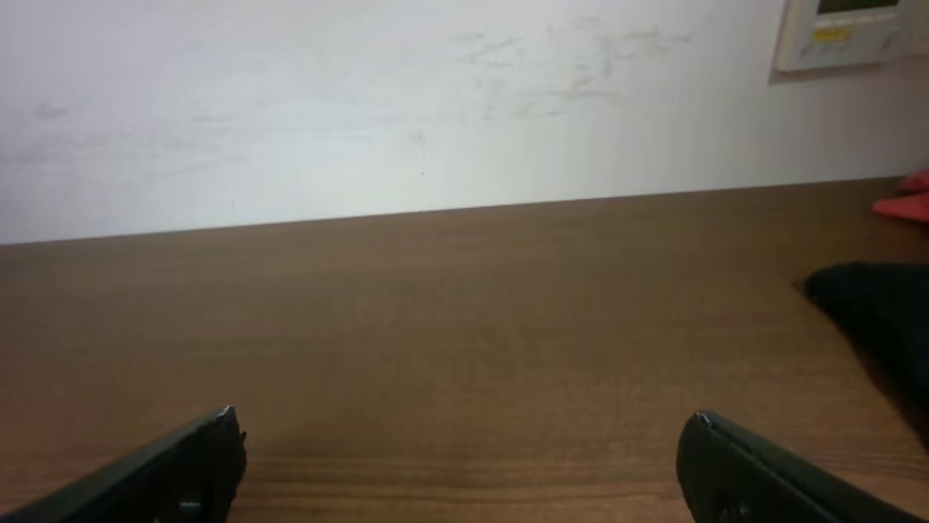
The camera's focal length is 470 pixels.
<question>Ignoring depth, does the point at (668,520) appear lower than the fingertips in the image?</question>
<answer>yes</answer>
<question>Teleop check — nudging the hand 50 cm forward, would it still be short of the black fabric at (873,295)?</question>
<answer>no</answer>
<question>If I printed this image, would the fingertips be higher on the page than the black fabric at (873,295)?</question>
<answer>no</answer>
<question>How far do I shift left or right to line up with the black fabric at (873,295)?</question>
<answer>30.7 cm right</answer>
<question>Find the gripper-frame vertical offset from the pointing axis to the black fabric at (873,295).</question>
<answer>9.8 cm down</answer>
